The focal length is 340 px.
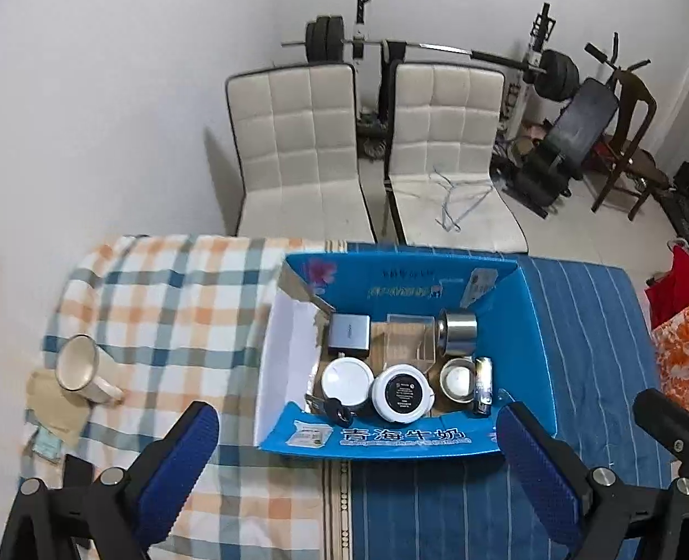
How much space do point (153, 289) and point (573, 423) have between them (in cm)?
72.8

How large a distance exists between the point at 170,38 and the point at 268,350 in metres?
0.93

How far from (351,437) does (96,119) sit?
2.513ft

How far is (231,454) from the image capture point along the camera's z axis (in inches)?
15.65

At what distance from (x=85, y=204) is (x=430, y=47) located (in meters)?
1.71

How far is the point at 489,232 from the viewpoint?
100.4cm

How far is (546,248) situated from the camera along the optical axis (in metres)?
1.50

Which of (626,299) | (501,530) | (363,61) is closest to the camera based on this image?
(501,530)

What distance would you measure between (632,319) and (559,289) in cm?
19.5

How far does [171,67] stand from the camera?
2.457 ft

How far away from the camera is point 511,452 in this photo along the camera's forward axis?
0.299 ft

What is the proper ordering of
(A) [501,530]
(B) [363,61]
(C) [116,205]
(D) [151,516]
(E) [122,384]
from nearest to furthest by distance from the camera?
1. (D) [151,516]
2. (A) [501,530]
3. (E) [122,384]
4. (C) [116,205]
5. (B) [363,61]

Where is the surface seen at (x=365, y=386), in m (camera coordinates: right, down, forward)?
(0.026, 0.133, 0.413)

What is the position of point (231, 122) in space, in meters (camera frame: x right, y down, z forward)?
(-0.351, -0.494, 0.941)

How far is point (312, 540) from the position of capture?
335mm

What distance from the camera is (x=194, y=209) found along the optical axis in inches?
41.64

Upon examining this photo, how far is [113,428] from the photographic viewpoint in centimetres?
40.4

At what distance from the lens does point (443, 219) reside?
1030 mm

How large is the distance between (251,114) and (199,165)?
26.5 cm

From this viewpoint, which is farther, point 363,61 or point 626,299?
point 363,61

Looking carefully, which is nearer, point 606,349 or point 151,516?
point 151,516

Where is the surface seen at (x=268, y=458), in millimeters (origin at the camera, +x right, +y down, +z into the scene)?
(-103, 233, 397)

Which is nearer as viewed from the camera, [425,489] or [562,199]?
[425,489]
